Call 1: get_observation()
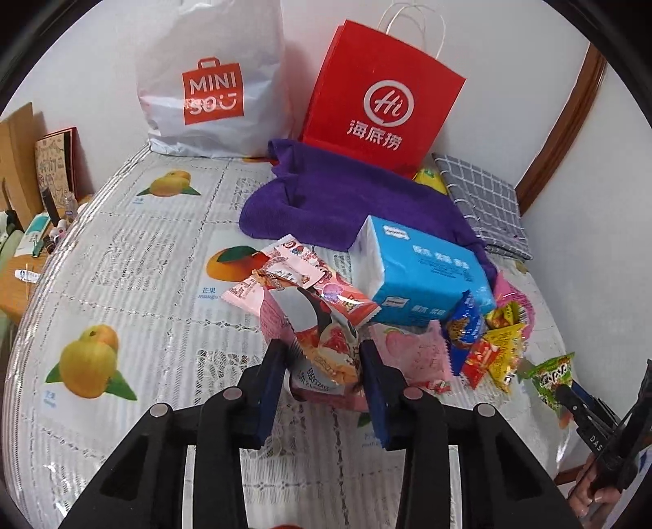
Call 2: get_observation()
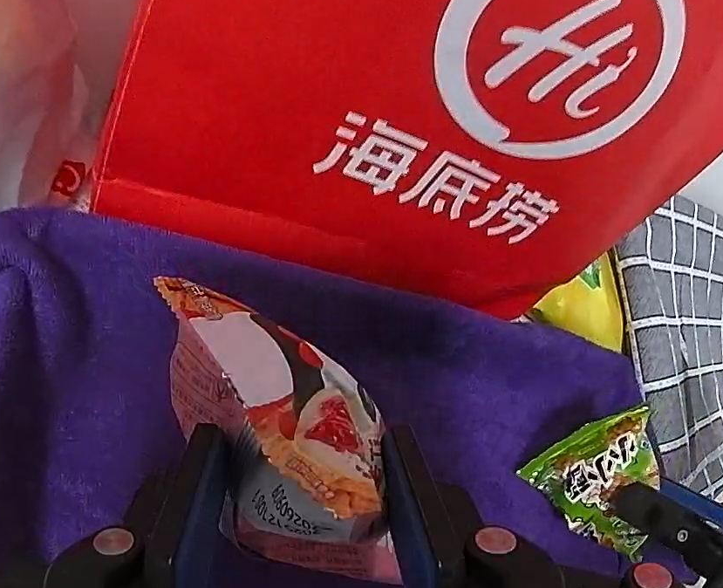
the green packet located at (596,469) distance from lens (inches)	9.0
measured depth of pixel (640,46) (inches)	5.4
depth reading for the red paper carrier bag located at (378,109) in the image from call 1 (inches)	12.8
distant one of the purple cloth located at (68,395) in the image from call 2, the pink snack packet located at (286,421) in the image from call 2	purple cloth
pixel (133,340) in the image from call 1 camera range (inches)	5.8
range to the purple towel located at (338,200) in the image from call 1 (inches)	13.5
